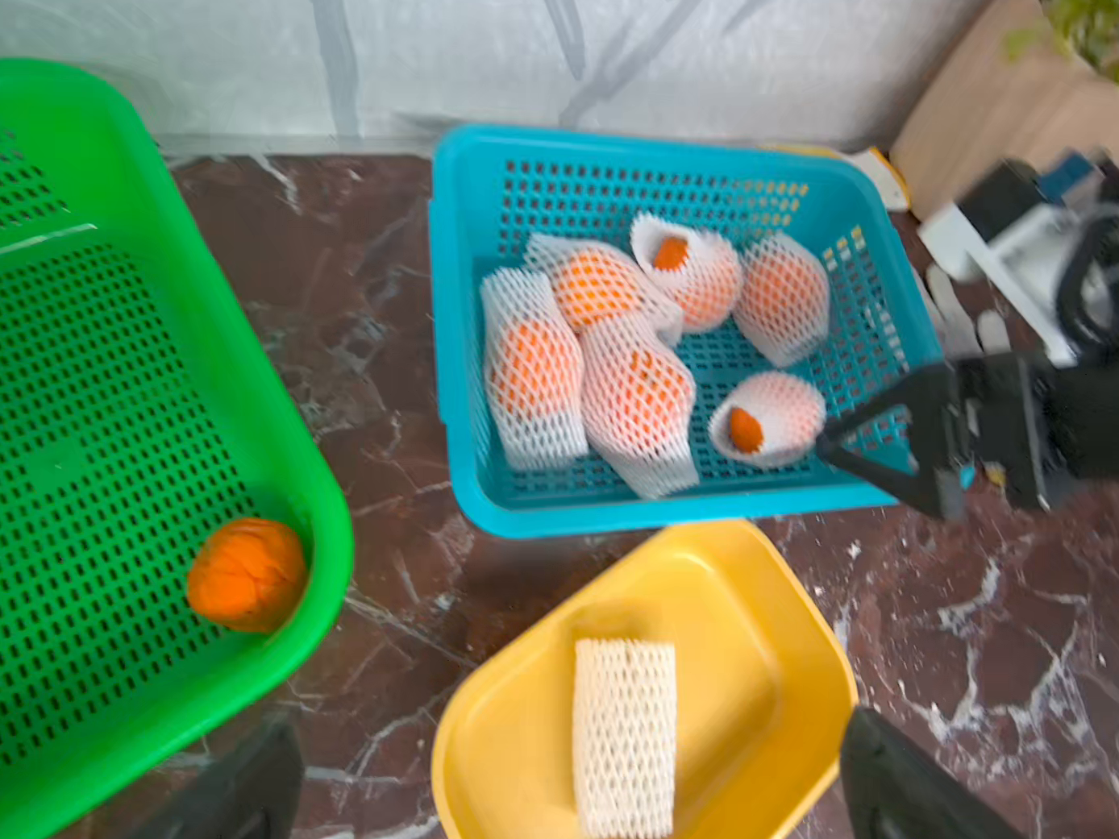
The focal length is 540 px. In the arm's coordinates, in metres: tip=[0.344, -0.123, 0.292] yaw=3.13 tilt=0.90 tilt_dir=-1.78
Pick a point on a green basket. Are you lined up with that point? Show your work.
Green basket: at (47, 417)
Going straight down, the gripper lands at: (471, 700)
Offset right in the picture ≈ -0.269 m
Offset up in the picture ≈ 0.151 m
Picture right, in the arm's axes = (cos(yaw), sin(yaw)) = (cos(3.13), sin(3.13)) = (-1.000, 0.012)
Picture up, in the arm's axes = (-sin(yaw), cos(yaw)) = (-0.012, -1.000)
Move = offset right × picture right + offset up × picture up = -0.269 × (-1.000, 0.012) + 0.151 × (-0.012, -1.000) = (0.267, -0.154) m
Target = tip + move = (0.344, -0.123) + (0.267, -0.154) = (0.611, -0.277) m
Distance to move = √(0.267² + (-0.154)²) = 0.308 m
Lined up (within 0.02 m)? 0.308 ≥ 0.02, so no
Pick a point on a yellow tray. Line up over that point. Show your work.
Yellow tray: at (702, 591)
Going straight down, the gripper lands at: (471, 700)
Offset right in the picture ≈ 0.168 m
Offset up in the picture ≈ 0.066 m
Picture right, in the arm's axes = (cos(yaw), sin(yaw)) = (cos(3.13), sin(3.13)) = (-1.000, 0.012)
Picture up, in the arm's axes = (-sin(yaw), cos(yaw)) = (-0.012, -1.000)
Move = offset right × picture right + offset up × picture up = 0.168 × (-1.000, 0.012) + 0.066 × (-0.012, -1.000) = (-0.169, -0.064) m
Target = tip + move = (0.344, -0.123) + (-0.169, -0.064) = (0.175, -0.187) m
Distance to move = √((-0.169)² + (-0.064)²) = 0.181 m
Lined up to begin with (within 0.02 m)? 0.181 ≥ 0.02, so no
